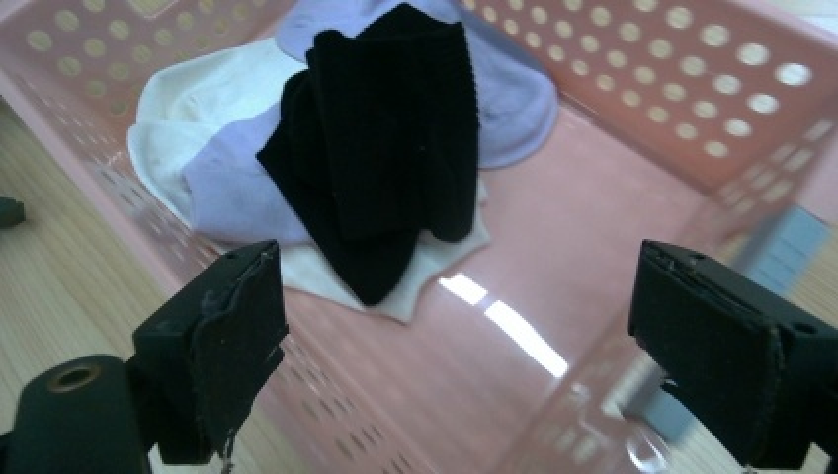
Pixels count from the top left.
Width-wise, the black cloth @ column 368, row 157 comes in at 10.3 cm.
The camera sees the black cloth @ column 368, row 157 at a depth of 19.2 cm.
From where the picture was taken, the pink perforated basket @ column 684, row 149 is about 20.8 cm away.
